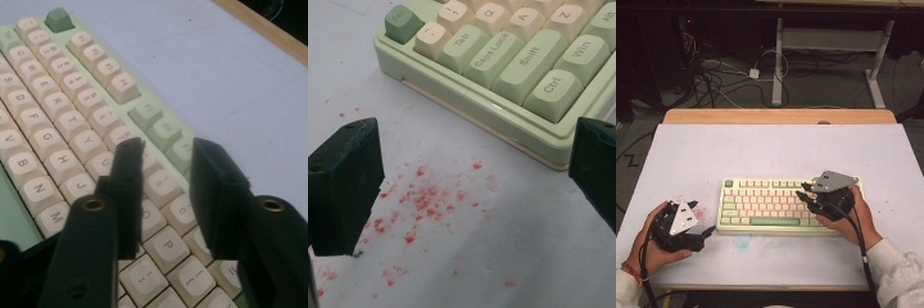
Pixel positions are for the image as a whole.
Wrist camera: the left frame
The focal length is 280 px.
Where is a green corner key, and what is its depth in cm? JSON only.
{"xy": [59, 19], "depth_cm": 22.7}
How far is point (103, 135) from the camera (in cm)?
17.2
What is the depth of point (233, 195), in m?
0.078
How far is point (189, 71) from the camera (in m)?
0.284
